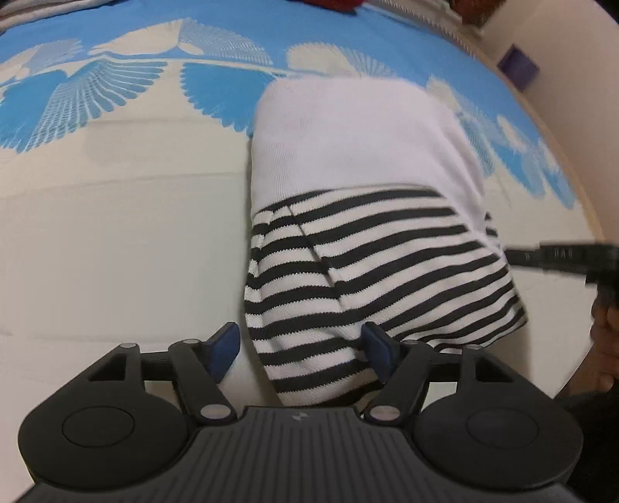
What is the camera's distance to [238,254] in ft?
0.73

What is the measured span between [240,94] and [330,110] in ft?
0.51

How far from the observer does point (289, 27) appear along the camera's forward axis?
42.7 cm

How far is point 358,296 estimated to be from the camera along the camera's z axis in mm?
163

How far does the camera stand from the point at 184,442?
0.156 feet

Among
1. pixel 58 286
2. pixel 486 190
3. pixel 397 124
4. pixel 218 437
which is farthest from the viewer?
pixel 486 190

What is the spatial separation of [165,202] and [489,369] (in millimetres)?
243

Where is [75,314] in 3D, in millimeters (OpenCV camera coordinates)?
(-170, 42, 161)

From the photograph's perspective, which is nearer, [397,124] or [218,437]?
[218,437]

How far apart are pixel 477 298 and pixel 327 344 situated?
0.406ft

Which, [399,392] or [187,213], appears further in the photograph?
[187,213]

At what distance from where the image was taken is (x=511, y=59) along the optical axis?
0.90 m

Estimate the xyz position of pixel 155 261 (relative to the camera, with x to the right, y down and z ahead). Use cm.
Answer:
(-11.3, 0.3, 19.9)

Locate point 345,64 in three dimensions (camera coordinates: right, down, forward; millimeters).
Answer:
(72, -339, 419)

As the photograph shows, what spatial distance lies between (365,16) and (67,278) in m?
0.94

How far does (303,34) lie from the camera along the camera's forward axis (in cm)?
42.9

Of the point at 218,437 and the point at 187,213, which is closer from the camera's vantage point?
the point at 218,437

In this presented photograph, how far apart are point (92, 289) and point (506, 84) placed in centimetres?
149.7

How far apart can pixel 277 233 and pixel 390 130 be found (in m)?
0.13

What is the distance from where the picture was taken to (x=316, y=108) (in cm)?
20.2

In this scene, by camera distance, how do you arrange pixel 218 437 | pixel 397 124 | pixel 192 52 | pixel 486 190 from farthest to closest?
1. pixel 486 190
2. pixel 192 52
3. pixel 397 124
4. pixel 218 437

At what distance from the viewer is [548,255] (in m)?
0.20

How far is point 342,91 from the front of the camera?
217 mm
